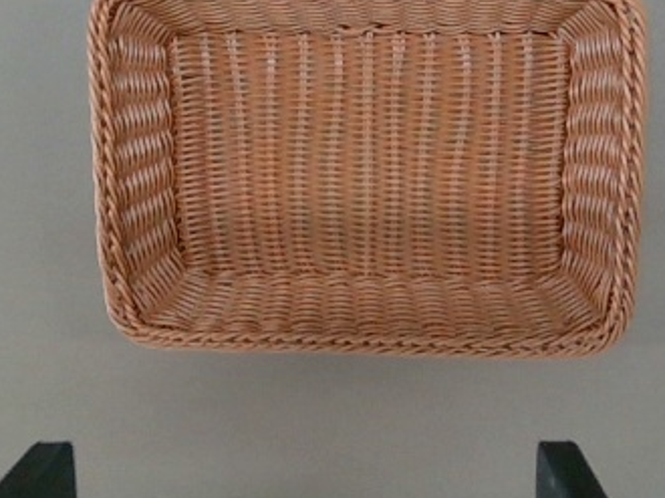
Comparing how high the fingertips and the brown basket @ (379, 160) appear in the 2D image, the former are lower.
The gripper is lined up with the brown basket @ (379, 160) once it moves 1.0 inches to the right and 1.2 inches up.
